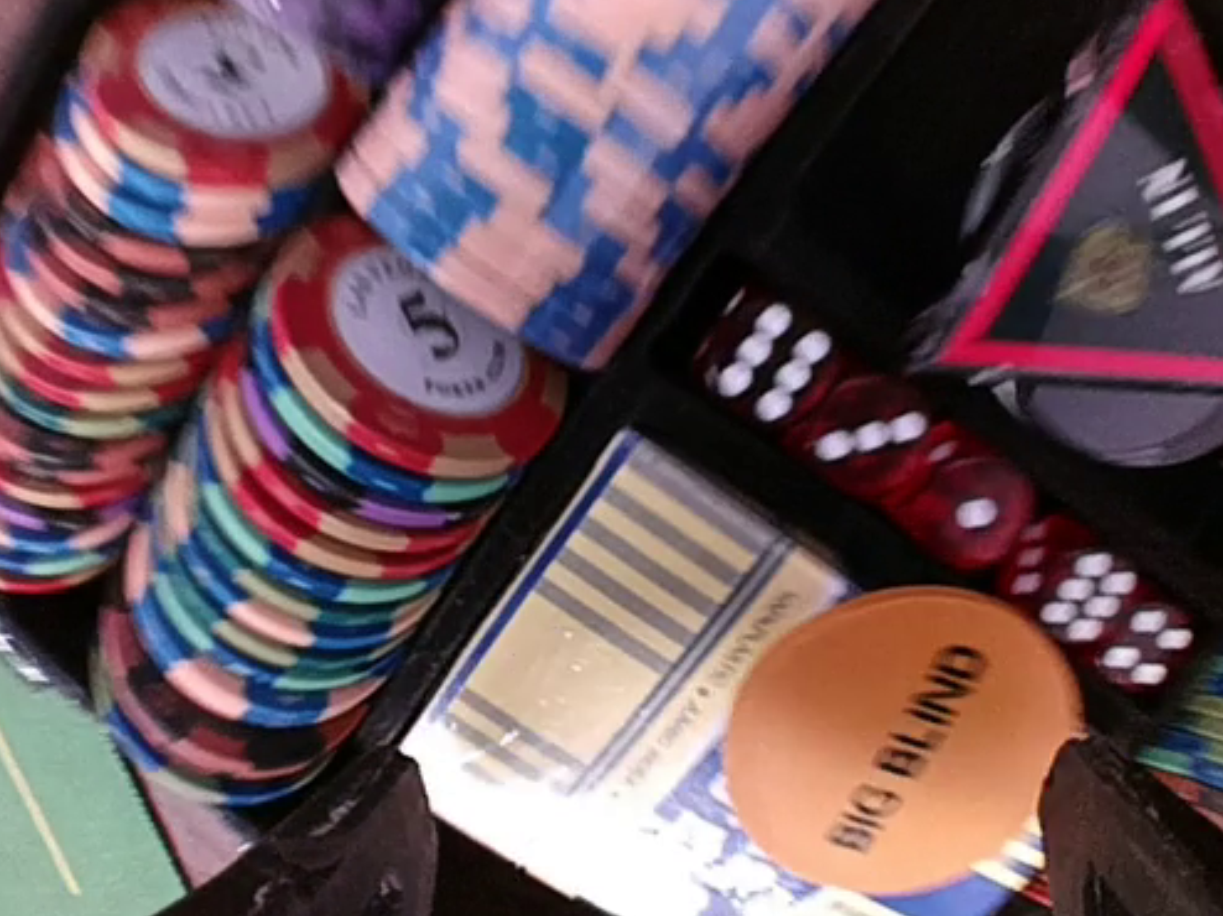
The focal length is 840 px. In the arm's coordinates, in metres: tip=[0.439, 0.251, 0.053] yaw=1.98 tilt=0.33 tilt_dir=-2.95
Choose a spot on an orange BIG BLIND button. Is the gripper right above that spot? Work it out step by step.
Orange BIG BLIND button: pixel (902, 726)
Going straight down, the gripper lands at: (731, 758)
Gap right in the image: about 0.022 m
Gap up in the image: about 0.006 m
Image right, in the arm's axes = (cos(yaw), sin(yaw)) = (cos(1.98), sin(1.98)) = (-0.398, 0.917)
Image up, in the arm's axes = (-sin(yaw), cos(yaw)) = (-0.917, -0.398)
Move = gap right * image right + gap up * image up = 0.022 * (-0.398, 0.917) + 0.006 * (-0.917, -0.398) = (-0.014, 0.018) m
Target = tip + move = (0.439, 0.251) + (-0.014, 0.018) = (0.425, 0.269) m
Distance to move = sqrt((-0.014)^2 + 0.018^2) = 0.023 m
Lined up (within 0.02 m)? 0.023 >= 0.02, so no
